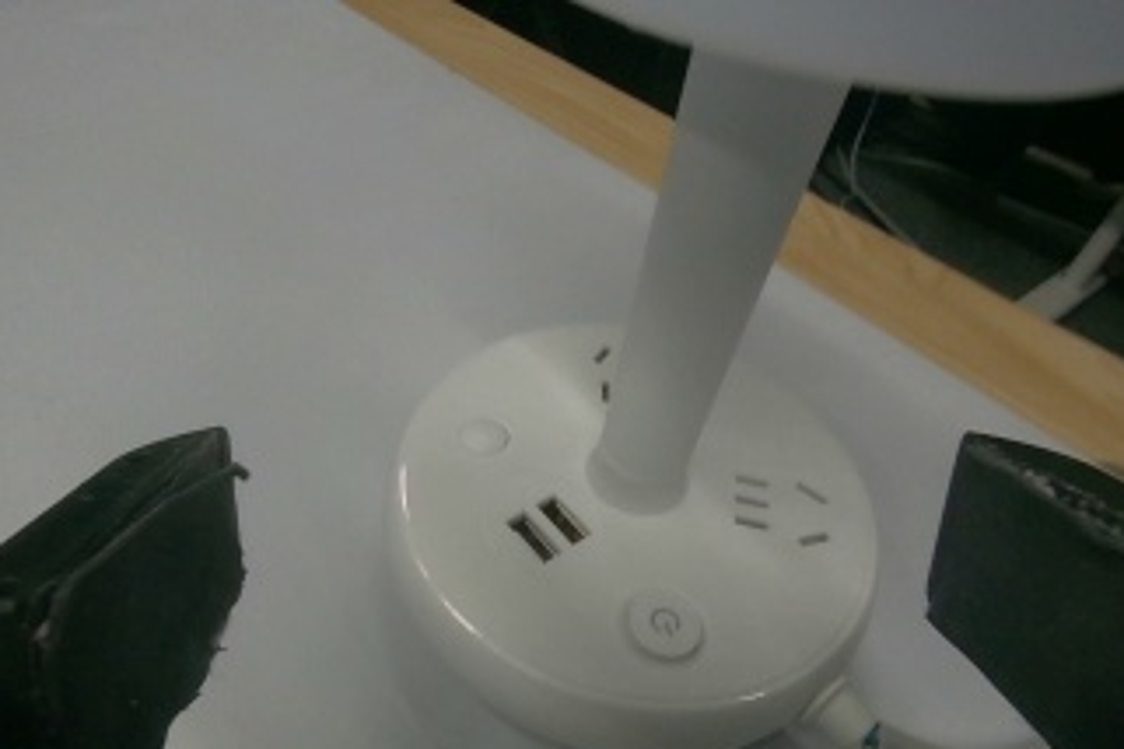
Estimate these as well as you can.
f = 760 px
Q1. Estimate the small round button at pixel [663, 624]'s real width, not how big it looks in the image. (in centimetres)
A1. 1.5

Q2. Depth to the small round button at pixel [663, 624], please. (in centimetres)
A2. 15.4

